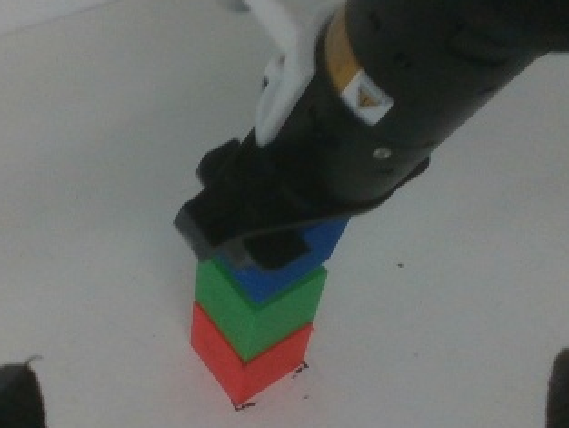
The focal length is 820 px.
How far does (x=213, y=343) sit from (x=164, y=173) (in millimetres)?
170

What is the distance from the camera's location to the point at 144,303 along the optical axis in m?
0.53

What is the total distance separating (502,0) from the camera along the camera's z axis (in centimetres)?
20.5

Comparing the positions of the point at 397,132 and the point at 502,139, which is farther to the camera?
the point at 502,139

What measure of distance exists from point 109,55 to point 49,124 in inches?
3.59

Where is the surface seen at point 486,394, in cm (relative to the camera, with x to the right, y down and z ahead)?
(12.7, 11.3, 52.3)

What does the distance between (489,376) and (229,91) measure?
0.30 meters

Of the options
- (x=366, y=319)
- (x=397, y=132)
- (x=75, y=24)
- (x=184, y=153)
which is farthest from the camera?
(x=75, y=24)

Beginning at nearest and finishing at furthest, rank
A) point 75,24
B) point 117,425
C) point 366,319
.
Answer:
point 117,425, point 366,319, point 75,24

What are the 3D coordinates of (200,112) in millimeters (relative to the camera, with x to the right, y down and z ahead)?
(-66, -81, 649)

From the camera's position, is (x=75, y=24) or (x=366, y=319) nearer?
(x=366, y=319)

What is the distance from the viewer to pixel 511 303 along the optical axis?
570 millimetres

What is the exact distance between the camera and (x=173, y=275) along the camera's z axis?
1.799 ft

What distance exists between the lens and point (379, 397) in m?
0.51

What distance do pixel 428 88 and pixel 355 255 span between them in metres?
0.34

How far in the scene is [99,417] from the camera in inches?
18.84

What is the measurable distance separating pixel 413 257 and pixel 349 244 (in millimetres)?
46

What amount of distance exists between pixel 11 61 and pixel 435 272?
372mm

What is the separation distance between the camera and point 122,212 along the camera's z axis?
57.8 cm

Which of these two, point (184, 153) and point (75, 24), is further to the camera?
point (75, 24)

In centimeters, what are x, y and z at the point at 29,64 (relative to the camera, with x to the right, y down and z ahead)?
(-20.5, -12.0, 66.0)

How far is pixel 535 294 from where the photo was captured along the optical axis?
57.7 centimetres

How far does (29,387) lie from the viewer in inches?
4.38
